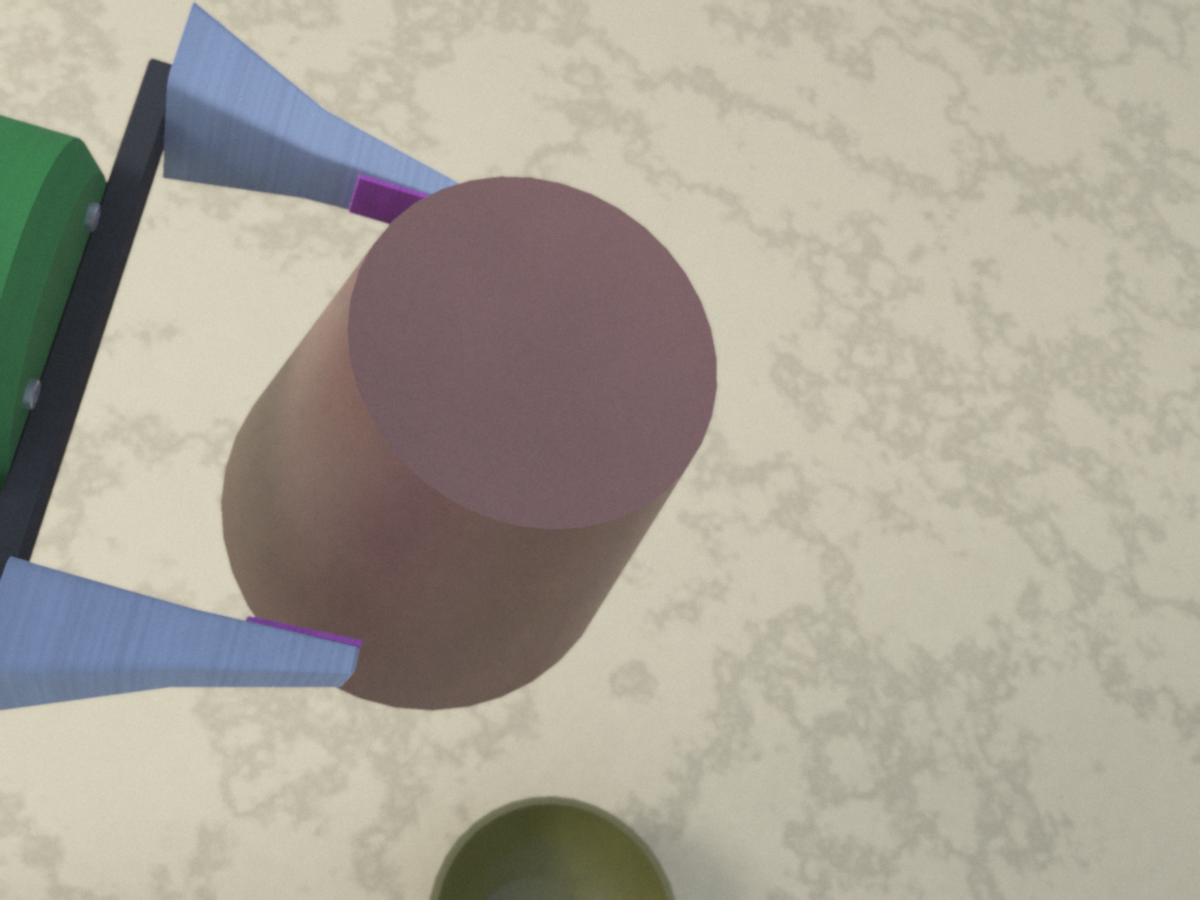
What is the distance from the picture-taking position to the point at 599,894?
1.707 feet

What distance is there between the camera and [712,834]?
55.5 cm

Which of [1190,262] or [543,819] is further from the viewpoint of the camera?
[1190,262]

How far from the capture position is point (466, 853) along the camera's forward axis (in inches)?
19.54

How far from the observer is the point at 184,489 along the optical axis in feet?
1.852

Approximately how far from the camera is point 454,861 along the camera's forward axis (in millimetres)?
487

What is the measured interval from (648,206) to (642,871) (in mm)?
360

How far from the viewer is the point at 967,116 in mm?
840

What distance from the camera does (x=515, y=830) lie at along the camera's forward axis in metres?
0.511

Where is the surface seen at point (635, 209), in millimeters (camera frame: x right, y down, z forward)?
(19, -128, 719)

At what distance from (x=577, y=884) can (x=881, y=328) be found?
350 millimetres

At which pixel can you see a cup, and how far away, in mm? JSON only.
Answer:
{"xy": [472, 440], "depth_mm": 205}

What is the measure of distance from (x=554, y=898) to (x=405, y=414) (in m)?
0.364

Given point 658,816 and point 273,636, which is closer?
point 273,636

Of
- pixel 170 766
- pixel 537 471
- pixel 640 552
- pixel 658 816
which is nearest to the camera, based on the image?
pixel 537 471

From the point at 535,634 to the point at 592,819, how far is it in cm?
28.2

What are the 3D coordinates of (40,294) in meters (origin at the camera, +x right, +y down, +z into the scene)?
(-0.086, -0.024, 0.208)

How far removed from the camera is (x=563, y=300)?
0.218m
